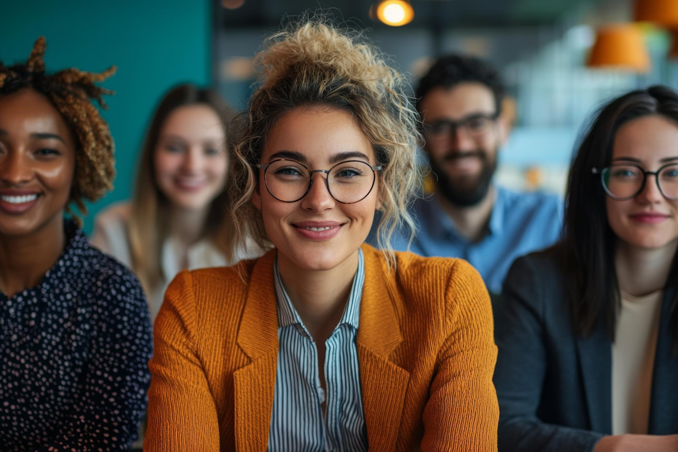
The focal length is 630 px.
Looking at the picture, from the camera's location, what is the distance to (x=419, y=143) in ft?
10.1

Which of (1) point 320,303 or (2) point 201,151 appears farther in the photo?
(2) point 201,151

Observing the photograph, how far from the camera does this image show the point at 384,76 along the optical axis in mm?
1576

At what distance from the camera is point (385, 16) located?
3.70 meters

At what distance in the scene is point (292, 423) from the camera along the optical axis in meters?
1.54

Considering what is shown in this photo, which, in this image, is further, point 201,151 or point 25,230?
point 201,151

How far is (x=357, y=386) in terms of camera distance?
1528mm

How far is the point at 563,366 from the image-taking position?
1731 millimetres

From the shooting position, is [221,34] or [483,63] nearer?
[483,63]

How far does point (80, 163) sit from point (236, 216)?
22.9 inches

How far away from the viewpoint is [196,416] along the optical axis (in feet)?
4.73

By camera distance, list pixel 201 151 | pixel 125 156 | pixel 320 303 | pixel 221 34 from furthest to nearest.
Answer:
pixel 221 34 > pixel 125 156 > pixel 201 151 > pixel 320 303

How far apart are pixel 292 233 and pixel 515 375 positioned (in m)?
0.73

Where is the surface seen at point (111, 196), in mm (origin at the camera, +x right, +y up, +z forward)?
(-1801, 230, 4988)

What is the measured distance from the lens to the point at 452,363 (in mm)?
1440

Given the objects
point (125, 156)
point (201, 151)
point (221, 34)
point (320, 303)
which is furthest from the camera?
point (221, 34)

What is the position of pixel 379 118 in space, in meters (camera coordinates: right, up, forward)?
(0.10, 0.26, 1.51)

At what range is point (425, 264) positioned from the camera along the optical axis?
160 centimetres

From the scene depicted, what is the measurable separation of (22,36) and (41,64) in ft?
11.3

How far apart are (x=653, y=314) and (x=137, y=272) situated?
2.04 m

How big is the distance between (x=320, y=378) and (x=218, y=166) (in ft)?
5.41

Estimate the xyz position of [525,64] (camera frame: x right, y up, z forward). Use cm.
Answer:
(236, 205, 802)

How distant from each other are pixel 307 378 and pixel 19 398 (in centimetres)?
81
